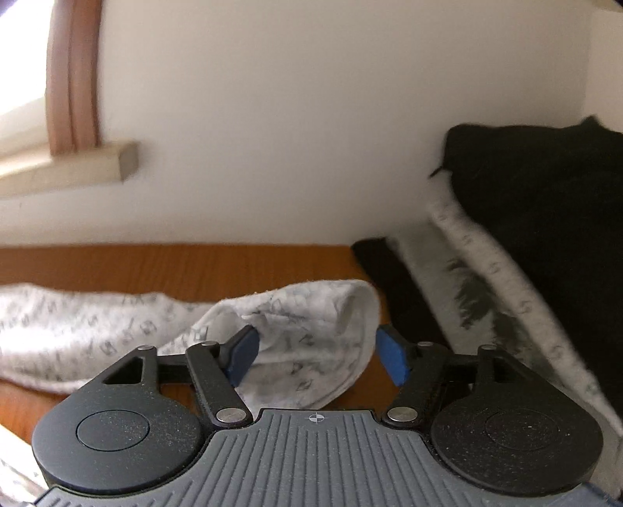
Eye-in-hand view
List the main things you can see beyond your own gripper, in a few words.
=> Patterned white cloth, pile of fabrics, wooden surface, wall, window frame
How far apart are the spot at pixel (353, 132) and the black garment at (537, 194) in real space, point to point, in centimetres?
=> 16 centimetres.
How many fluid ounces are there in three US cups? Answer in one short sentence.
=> Three US cups hold 24 US fluid ounces.
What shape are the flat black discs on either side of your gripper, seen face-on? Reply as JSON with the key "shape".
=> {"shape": "round"}
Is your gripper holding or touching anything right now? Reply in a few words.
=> Nothing held between the fingers
Is the distance from the camera to the spot at pixel (543, 128) greater than the distance to the black garment at (537, 194)? (Y/N)
=> Y.
In this picture, how far from the camera is the spot at pixel (118, 176), in centimetres?
=> 19 centimetres.
